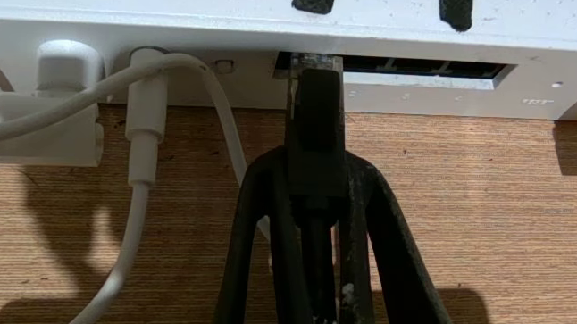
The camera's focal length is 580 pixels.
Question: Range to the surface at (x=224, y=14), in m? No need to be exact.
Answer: 0.12

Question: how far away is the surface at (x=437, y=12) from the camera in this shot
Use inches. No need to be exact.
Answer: 5

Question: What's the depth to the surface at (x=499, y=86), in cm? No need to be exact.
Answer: 14

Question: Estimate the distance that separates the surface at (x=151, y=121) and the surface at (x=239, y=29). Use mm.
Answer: 25

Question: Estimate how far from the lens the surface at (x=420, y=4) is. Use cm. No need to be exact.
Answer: 12

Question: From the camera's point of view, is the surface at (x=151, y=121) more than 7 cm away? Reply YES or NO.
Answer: YES

